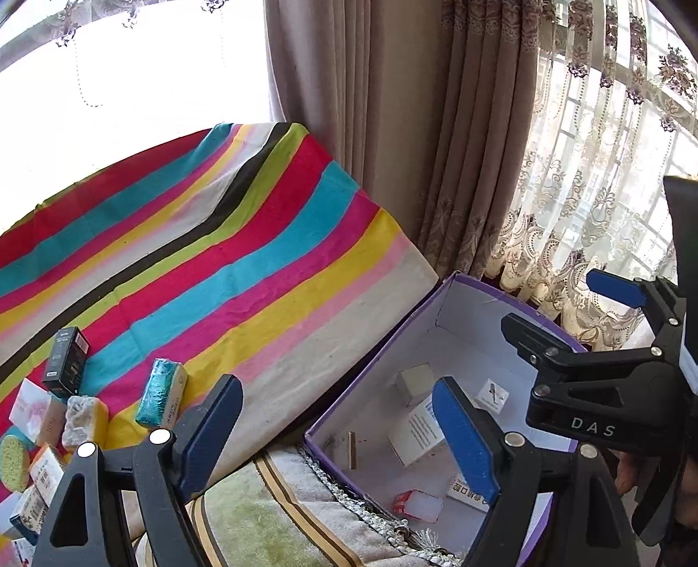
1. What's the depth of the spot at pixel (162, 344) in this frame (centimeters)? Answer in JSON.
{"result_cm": 27.5}
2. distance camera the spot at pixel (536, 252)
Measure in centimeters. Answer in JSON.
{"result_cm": 91.6}
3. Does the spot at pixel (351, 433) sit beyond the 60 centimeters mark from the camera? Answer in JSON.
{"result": false}
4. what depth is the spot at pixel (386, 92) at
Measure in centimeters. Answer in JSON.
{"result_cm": 63.4}
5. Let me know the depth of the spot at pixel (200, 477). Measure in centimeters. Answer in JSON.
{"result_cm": 6.2}
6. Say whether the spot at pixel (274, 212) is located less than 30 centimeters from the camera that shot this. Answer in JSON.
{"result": false}
